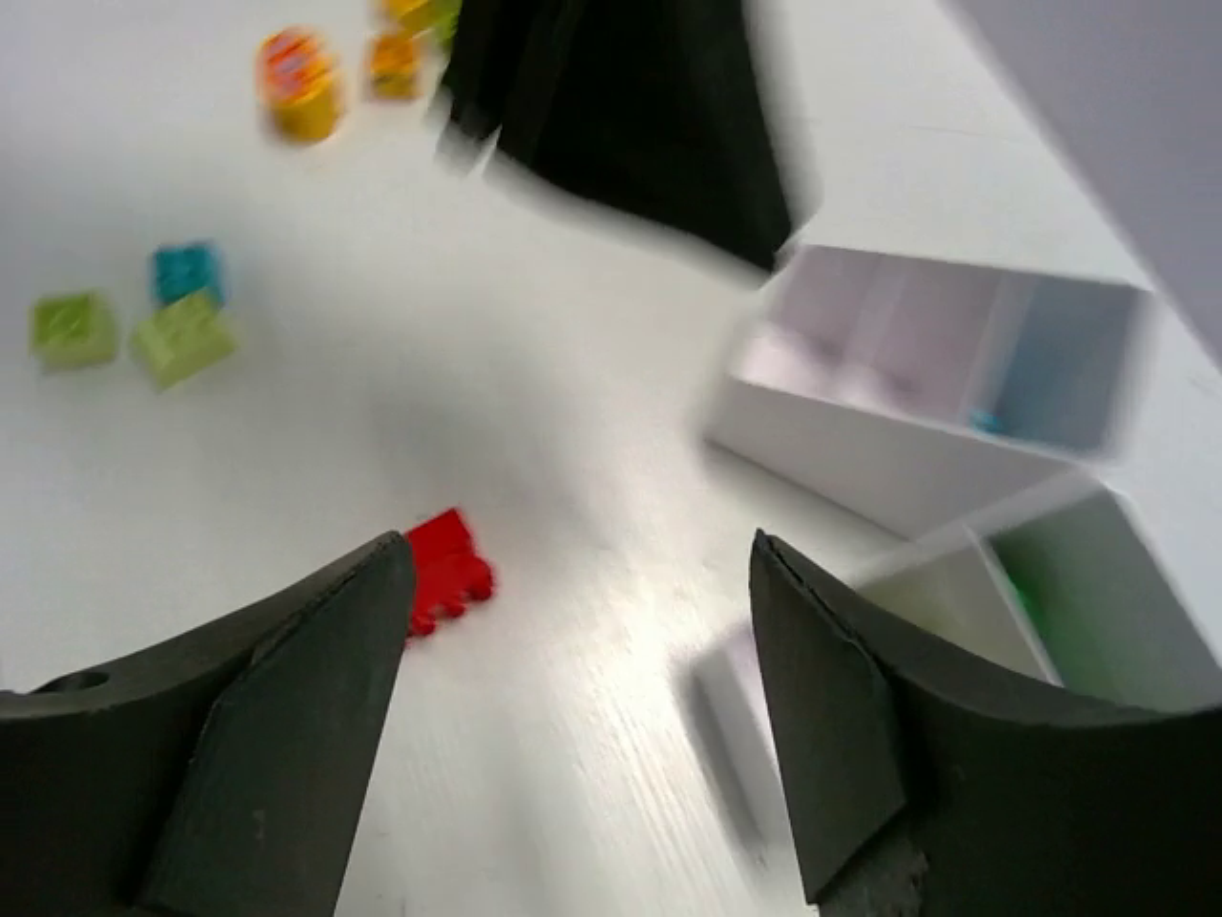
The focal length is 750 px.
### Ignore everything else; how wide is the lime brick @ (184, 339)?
about 4.9 centimeters

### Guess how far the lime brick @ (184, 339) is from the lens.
about 38.5 centimeters

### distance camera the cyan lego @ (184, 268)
about 39.7 centimeters

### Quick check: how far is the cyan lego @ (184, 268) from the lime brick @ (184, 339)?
about 4.2 centimeters

